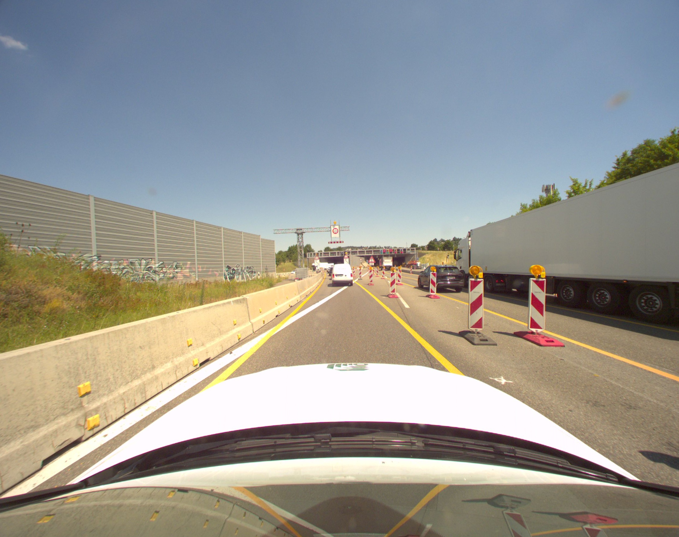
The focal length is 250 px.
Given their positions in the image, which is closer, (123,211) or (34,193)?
(34,193)

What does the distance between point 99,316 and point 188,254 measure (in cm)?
1568

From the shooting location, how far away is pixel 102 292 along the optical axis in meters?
7.10

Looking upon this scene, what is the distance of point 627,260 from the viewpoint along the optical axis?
7320mm

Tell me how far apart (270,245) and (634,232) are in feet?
115

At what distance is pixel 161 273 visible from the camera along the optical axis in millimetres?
18775

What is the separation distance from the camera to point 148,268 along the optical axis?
1769 centimetres

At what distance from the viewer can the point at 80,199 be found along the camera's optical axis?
45.0 ft

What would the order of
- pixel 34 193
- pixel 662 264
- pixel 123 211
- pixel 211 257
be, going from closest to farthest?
pixel 662 264
pixel 34 193
pixel 123 211
pixel 211 257

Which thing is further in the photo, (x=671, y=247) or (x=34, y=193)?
(x=34, y=193)

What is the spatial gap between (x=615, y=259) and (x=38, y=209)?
75.9 feet

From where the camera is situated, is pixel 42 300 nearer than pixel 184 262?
Yes

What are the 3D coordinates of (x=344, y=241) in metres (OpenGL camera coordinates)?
(0.04, 3.27, -33.74)

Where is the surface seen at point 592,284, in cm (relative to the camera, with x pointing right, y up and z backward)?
(838, -59, -857)

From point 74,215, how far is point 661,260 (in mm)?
23465

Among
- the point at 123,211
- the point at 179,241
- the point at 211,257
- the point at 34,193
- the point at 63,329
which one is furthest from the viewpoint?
the point at 211,257

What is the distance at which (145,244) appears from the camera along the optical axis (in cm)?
1748

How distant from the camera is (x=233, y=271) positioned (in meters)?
28.0

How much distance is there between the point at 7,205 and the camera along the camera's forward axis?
1099cm

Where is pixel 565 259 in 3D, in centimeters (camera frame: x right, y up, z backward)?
(827, 29, -951)

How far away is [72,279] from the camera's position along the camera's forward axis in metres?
7.69

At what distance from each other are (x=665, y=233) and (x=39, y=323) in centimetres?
1552

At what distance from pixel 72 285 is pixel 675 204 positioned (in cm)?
1661
